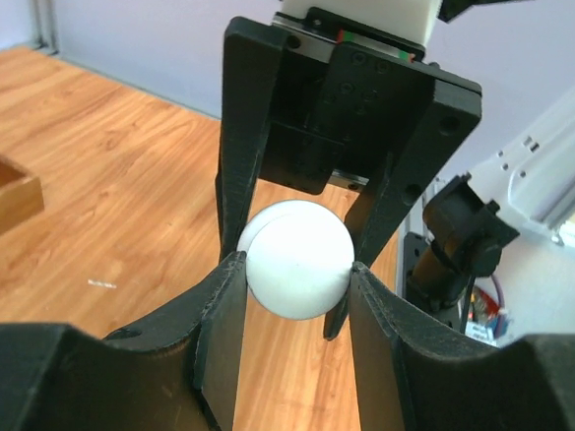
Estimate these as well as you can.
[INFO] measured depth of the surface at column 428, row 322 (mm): 86
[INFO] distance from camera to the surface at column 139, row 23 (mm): 707
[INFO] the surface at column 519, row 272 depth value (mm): 564
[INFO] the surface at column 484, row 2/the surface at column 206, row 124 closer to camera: surface at column 484, row 2
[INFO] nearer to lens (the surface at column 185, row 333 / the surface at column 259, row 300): surface at column 185, row 333
